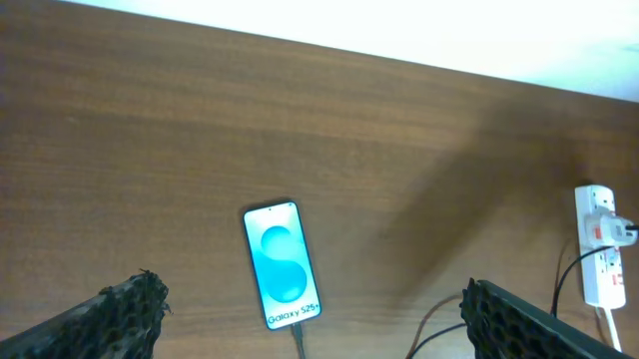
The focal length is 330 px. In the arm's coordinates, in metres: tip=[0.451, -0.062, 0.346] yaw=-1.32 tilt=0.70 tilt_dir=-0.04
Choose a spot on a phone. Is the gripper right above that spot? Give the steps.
Phone: at (287, 287)
Spot straight below the gripper: (255, 259)
Error right in the picture ~ 0.043 m
Error up in the picture ~ -0.036 m
Picture right, in the arm's axes = (cos(yaw), sin(yaw)) = (cos(-1.32), sin(-1.32)) = (0.248, -0.969)
Picture up, in the arm's axes = (-sin(yaw), cos(yaw)) = (0.969, 0.248)
Move = error right * picture right + error up * picture up = 0.043 * (0.248, -0.969) + (-0.036) * (0.969, 0.248) = (-0.024, -0.051) m
New position = tip + move = (0.451, -0.062) + (-0.024, -0.051) = (0.427, -0.113) m
Distance to move = sqrt((-0.024)**2 + (-0.051)**2) = 0.056 m
Lined up (within 0.02 m)? 0.056 >= 0.02, so no
